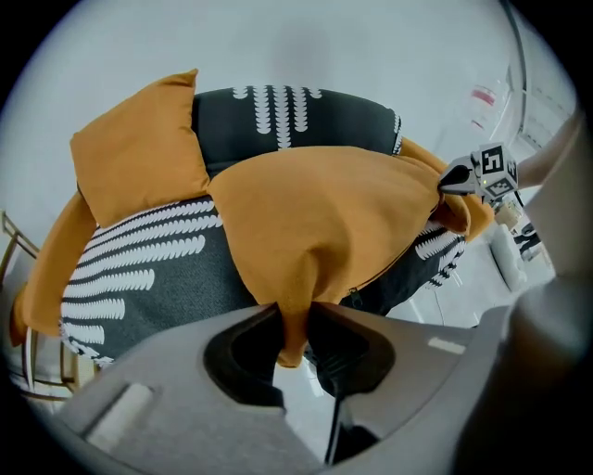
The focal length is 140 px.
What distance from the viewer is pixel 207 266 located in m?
0.233

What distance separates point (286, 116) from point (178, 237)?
499 mm

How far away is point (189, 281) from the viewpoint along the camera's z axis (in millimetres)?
213

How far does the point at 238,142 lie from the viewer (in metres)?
0.403

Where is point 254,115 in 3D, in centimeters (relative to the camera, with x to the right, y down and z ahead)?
(-13.7, -40.1, 36.7)

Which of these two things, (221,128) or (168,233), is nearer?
(168,233)

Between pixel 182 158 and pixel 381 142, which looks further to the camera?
pixel 381 142

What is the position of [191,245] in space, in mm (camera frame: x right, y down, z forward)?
(-222, 20, 256)

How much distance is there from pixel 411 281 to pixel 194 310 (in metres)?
0.444

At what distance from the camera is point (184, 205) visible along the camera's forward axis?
1.085 ft

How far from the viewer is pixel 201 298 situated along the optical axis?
0.659ft

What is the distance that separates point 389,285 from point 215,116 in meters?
0.673

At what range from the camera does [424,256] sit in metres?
0.288

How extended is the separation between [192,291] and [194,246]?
9.8cm

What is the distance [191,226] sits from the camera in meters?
0.287

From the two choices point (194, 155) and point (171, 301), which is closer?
point (171, 301)

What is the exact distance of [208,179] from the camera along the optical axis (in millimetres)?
349

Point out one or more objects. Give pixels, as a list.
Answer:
- orange fabric [325, 212]
